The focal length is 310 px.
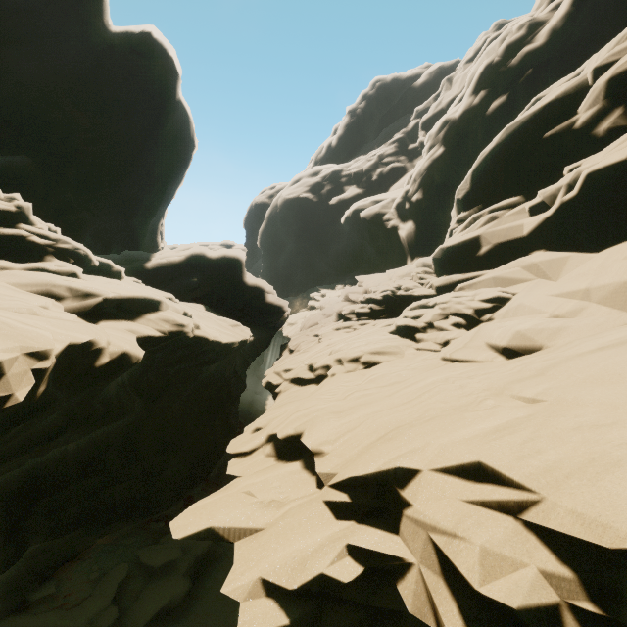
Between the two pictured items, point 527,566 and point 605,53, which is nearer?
point 527,566

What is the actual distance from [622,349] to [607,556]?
5.48 meters

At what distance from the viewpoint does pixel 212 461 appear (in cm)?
1764

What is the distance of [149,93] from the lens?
1145 inches

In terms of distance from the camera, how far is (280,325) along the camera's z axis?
1098 inches

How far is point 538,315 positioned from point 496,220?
756 cm

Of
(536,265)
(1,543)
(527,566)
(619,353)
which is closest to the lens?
(527,566)

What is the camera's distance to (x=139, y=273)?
22859mm

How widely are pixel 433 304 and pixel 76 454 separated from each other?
46.5ft

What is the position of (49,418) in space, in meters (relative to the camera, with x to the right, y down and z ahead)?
(-5.67, 2.26, 6.73)

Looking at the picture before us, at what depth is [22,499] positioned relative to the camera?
855 cm

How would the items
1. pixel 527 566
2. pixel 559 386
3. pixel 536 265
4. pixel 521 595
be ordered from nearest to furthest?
pixel 521 595 < pixel 527 566 < pixel 559 386 < pixel 536 265

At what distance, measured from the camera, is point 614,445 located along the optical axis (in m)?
2.83

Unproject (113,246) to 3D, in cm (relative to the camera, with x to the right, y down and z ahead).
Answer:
(-2293, -768, 3588)

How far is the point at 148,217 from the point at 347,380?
34865 millimetres

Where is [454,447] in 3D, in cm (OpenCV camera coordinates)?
(163, 155, 364)

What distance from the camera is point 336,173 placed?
64.9m

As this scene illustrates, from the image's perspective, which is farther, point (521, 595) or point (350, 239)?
point (350, 239)

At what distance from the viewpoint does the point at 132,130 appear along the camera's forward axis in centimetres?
2969

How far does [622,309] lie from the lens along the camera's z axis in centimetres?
799

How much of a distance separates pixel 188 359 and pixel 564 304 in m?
13.0

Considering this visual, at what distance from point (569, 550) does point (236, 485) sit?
5009 mm

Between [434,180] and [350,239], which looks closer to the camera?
[434,180]
